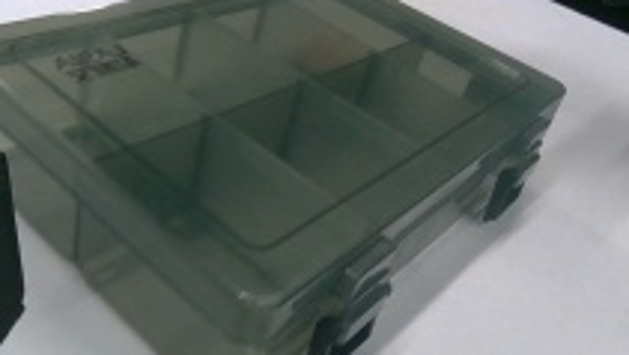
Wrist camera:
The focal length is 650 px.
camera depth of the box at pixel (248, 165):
181 mm
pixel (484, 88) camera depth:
277 mm
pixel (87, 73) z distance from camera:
197 mm
